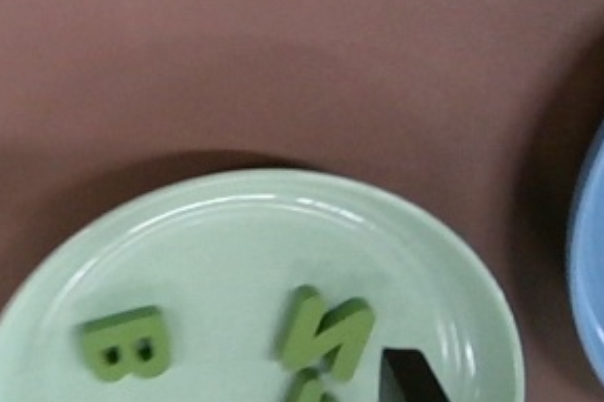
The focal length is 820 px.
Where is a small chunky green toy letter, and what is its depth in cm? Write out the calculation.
Pixel: (127, 344)
Endpoints: (86, 357), (167, 337)
Size in the image = √((167 - 86)² + (357 - 337)²) = 83 px
Actual size ≈ 3.0 cm
Distance = focal length · actual size / size in the image = 820 · 3.0 / 83 = 29.6 cm
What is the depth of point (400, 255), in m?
0.299
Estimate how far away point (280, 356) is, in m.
0.301
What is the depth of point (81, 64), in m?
0.277
